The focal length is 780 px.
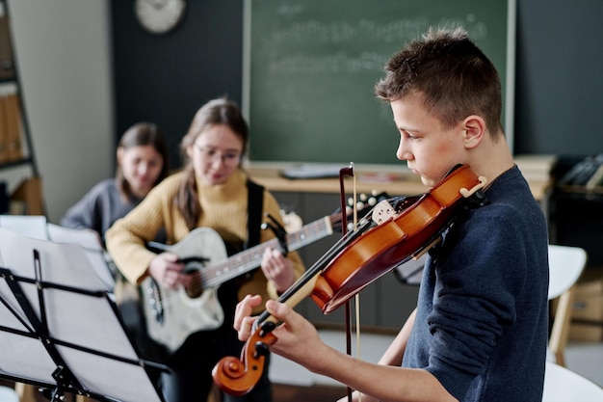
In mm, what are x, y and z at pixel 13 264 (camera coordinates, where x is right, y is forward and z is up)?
(-584, 1581, -129)

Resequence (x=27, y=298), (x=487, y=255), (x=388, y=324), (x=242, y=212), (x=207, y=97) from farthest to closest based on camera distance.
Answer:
(x=207, y=97) > (x=388, y=324) > (x=242, y=212) > (x=27, y=298) > (x=487, y=255)

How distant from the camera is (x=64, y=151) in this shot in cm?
446

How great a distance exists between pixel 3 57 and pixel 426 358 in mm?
3273

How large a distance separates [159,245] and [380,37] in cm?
222

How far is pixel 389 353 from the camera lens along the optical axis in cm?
146

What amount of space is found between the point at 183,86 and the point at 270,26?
0.67 meters

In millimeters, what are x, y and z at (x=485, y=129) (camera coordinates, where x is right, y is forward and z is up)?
(271, 1154, 105)

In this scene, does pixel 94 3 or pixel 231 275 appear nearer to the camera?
pixel 231 275

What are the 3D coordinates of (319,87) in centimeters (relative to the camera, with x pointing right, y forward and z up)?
(10, 439, 64)

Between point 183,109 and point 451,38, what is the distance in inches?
145

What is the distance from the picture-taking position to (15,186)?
13.1 ft

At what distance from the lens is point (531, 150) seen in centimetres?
416

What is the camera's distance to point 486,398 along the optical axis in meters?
1.13

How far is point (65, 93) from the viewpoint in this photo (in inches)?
176

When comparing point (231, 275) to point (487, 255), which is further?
point (231, 275)

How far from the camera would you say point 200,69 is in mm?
4676

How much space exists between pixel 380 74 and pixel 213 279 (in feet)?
6.99

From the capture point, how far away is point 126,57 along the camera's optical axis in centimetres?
482

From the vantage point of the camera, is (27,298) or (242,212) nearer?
(27,298)

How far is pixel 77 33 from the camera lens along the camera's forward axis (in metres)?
4.55

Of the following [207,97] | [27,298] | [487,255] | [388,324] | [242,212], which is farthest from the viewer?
[207,97]

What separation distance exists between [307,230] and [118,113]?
2865mm
